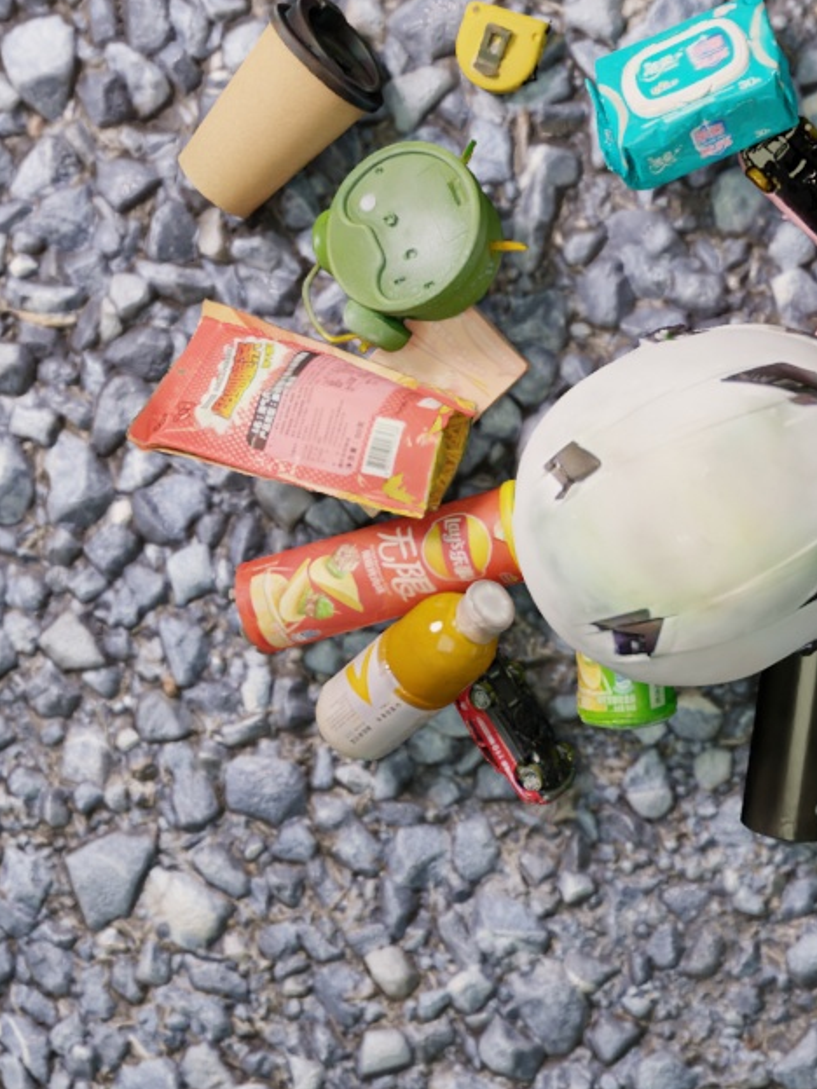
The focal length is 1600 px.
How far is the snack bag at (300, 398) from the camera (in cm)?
107.8
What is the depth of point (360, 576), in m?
1.08
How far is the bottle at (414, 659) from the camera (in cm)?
110.0
